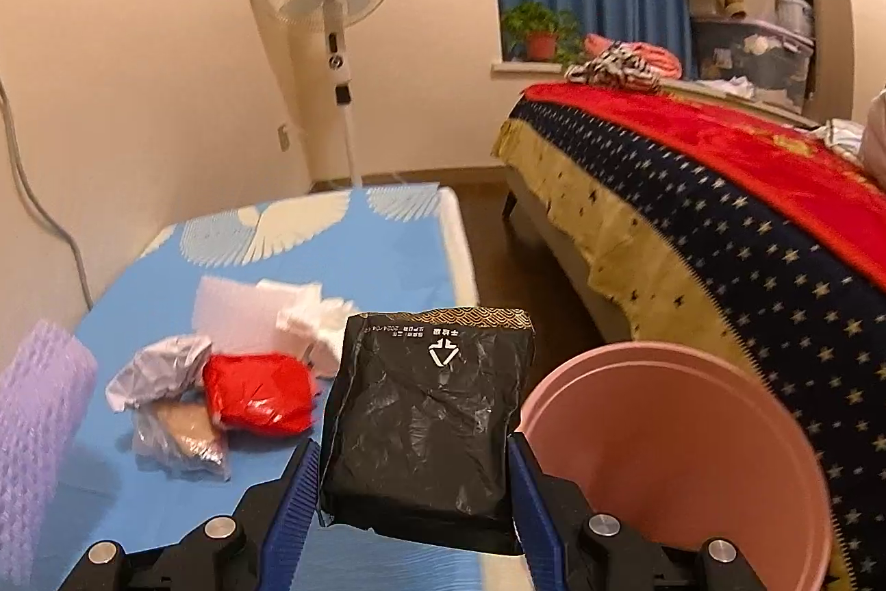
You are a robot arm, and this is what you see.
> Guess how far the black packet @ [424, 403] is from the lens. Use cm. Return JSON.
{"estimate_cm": 13}
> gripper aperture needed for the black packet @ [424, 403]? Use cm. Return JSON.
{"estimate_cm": 6}
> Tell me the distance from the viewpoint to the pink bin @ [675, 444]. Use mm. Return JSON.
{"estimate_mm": 310}
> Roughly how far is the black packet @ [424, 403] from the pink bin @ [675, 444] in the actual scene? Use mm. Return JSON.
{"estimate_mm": 298}
